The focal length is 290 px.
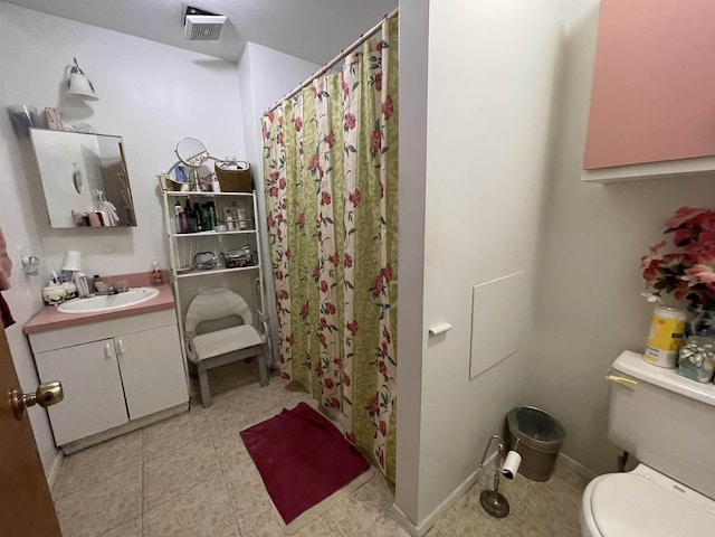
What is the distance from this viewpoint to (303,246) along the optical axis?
1.85 meters

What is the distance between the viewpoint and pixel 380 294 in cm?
130

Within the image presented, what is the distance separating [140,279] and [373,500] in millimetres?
2060

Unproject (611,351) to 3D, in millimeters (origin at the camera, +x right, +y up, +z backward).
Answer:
(1140, -373, -1314)

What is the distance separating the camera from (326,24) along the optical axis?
186 centimetres

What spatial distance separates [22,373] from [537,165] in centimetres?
259

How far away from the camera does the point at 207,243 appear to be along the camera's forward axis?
91.7 inches

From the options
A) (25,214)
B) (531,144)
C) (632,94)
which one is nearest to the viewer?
(632,94)

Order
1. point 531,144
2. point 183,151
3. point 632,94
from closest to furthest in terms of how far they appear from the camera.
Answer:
1. point 632,94
2. point 531,144
3. point 183,151

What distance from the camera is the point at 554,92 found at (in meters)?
1.31

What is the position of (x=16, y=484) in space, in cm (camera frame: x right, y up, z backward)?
(-67, -43, -58)

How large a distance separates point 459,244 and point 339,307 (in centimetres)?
77

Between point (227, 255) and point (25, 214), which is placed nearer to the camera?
point (25, 214)

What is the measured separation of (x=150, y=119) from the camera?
204cm

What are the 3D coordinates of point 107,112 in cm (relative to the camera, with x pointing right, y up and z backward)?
(-162, 101, -190)

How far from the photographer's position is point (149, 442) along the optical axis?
5.74 feet

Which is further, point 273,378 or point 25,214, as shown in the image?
point 273,378

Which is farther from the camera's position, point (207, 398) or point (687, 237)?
point (207, 398)

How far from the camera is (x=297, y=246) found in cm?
189

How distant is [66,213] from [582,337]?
298 centimetres

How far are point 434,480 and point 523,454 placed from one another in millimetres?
572

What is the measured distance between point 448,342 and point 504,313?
15.9 inches

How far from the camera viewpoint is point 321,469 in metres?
1.54
